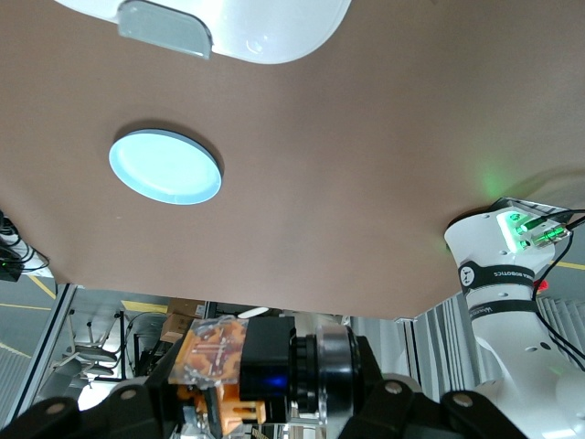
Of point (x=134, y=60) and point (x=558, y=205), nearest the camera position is point (x=134, y=60).
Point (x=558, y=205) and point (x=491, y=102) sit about 0.34 m from each other.
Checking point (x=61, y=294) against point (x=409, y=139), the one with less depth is point (x=409, y=139).
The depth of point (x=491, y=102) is 0.48 m.
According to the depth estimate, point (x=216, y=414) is 0.12 m from the camera.
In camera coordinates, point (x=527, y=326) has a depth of 0.57 m.
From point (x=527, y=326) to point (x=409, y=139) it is 0.36 m.
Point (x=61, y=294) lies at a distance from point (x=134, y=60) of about 0.98 m.
